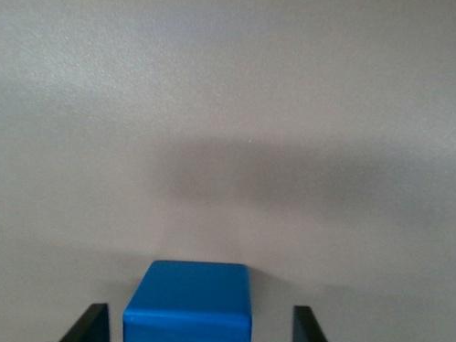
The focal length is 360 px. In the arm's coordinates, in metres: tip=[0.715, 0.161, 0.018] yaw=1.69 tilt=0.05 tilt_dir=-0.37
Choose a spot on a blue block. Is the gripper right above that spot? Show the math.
Blue block: at (187, 315)
Where the gripper would land: (204, 317)
Error right in the picture ≈ -0.003 m
Error up in the picture ≈ 0.017 m
Picture right, in the arm's axes = (cos(yaw), sin(yaw)) = (cos(1.69), sin(1.69)) = (-0.119, 0.993)
Picture up, in the arm's axes = (-sin(yaw), cos(yaw)) = (-0.993, -0.119)
Move = error right × picture right + error up × picture up = -0.003 × (-0.119, 0.993) + 0.017 × (-0.993, -0.119) = (-0.017, -0.005) m
Goal = tip + move = (0.715, 0.161) + (-0.017, -0.005) = (0.698, 0.156) m
Distance to move = √((-0.017)² + (-0.005)²) = 0.018 m
Lined up (within 0.02 m)? 0.018 < 0.02, so yes
